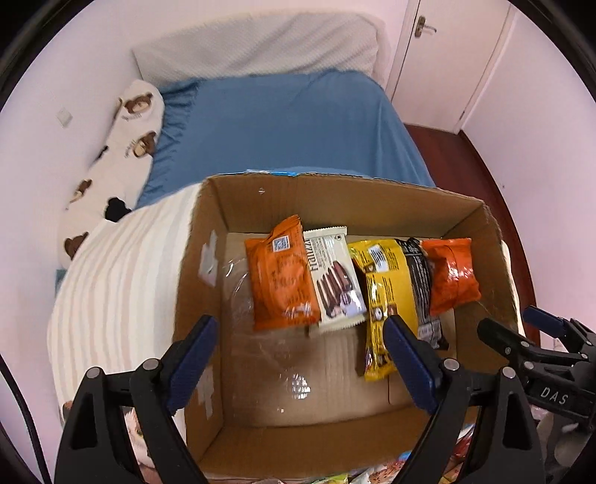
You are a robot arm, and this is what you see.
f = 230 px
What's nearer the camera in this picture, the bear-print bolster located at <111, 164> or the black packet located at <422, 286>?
the black packet
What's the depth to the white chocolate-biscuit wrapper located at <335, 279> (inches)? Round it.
approximately 9 inches
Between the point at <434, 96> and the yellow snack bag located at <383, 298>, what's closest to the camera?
the yellow snack bag located at <383, 298>
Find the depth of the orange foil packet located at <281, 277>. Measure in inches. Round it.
approximately 8 inches
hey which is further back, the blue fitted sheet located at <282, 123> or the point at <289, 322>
the blue fitted sheet located at <282, 123>
